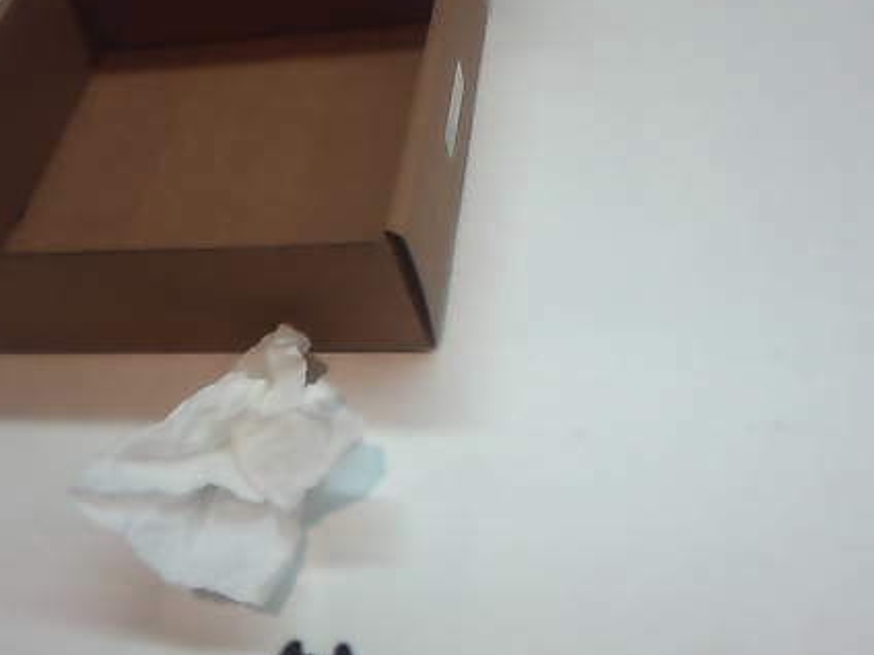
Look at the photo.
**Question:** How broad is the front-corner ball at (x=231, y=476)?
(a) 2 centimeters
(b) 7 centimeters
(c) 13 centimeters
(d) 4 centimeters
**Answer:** (b) 7 centimeters

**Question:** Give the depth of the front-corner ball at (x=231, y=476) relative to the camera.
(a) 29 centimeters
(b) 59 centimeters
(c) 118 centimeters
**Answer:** (a) 29 centimeters

